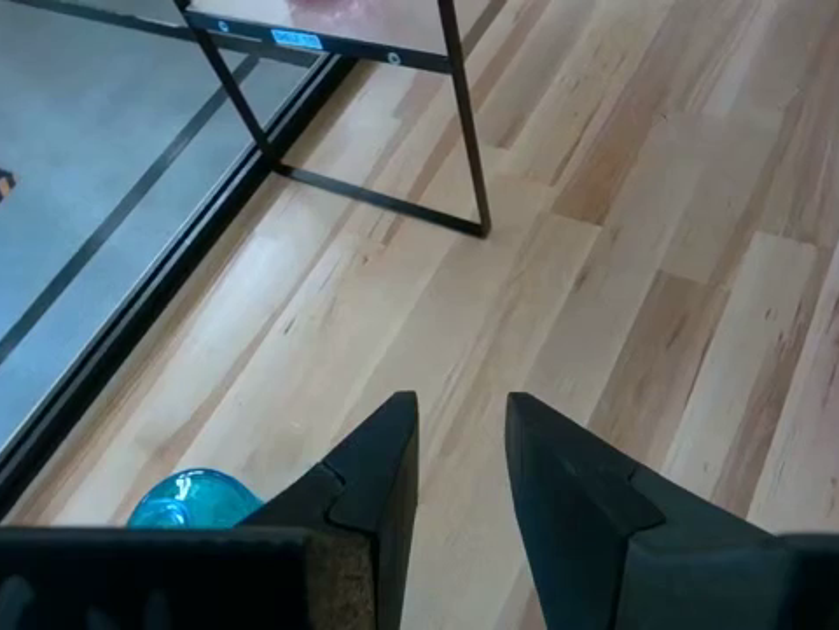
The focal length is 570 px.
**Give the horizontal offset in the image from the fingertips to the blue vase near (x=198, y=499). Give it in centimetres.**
left: 11.3

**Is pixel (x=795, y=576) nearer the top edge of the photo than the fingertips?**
no

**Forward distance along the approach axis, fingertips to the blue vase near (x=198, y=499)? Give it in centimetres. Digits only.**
12.2

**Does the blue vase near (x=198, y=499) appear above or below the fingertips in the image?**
below

